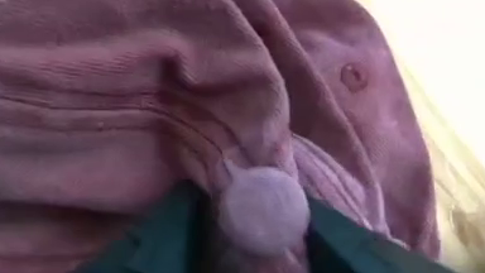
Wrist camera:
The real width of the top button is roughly 1.8 centimeters.
